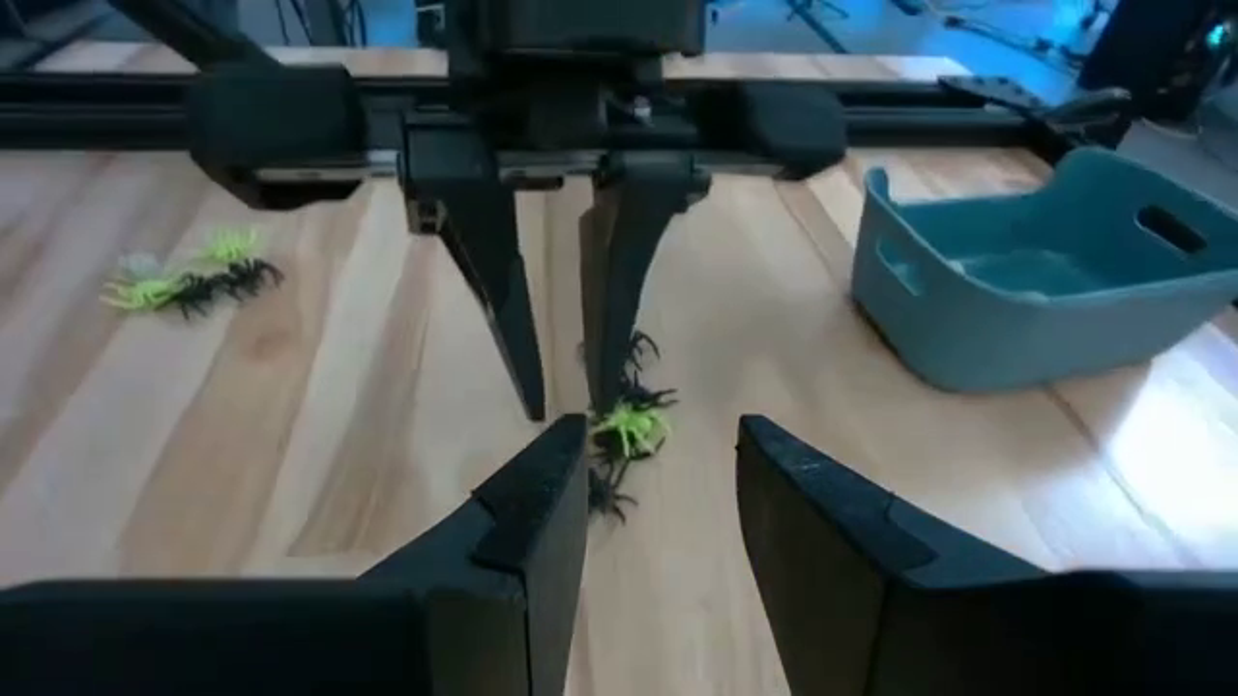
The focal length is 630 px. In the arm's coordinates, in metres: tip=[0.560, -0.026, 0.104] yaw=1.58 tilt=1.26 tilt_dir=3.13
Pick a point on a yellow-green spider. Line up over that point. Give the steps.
Yellow-green spider: pixel (629, 430)
Going straight down, the gripper lands at: (633, 695)
Error right in the image ≈ 0.000 m
Error up in the image ≈ 0.088 m
Image right, in the arm's axes = (cos(yaw), sin(yaw)) = (cos(1.58), sin(1.58)) = (-0.009, 1.000)
Image up, in the arm's axes = (-sin(yaw), cos(yaw)) = (-1.000, -0.009)
Move = error right · image right + error up · image up = 0.000 · (-0.009, 1.000) + 0.088 · (-1.000, -0.009) = (-0.088, -0.001) m
New position = tip + move = (0.560, -0.026) + (-0.088, -0.001) = (0.472, -0.027) m
Length of the move = √((-0.088)² + (-0.001)²) = 0.088 m
Lined up before moving (within 0.02 m)? 0.088 ≥ 0.02, so no
